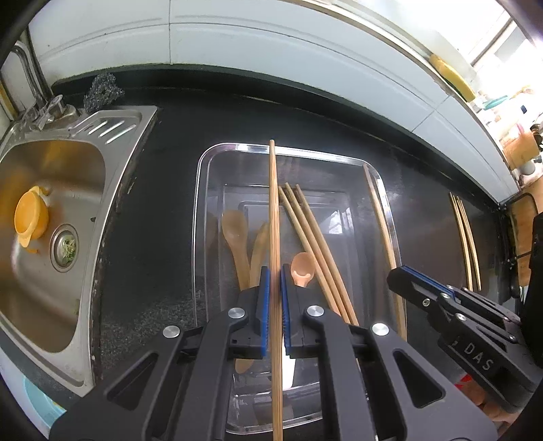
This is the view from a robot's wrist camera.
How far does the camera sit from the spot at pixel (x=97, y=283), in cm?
I'd say 14.9cm.
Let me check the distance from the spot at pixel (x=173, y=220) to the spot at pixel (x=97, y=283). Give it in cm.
Close to 11.0cm.
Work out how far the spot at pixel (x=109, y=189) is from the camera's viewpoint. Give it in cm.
I'd estimate 18.0cm.
